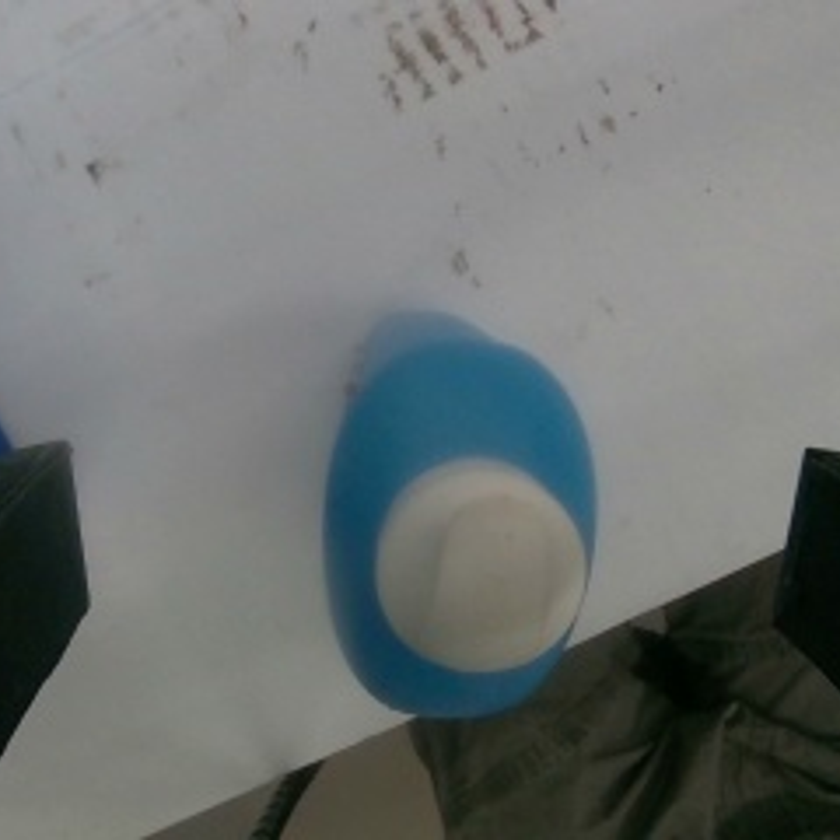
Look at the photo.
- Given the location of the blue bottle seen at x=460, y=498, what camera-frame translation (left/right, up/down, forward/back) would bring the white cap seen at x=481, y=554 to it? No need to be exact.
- Left: 3 mm, up: 8 mm, forward: 2 mm
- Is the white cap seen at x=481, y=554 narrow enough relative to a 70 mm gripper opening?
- Yes
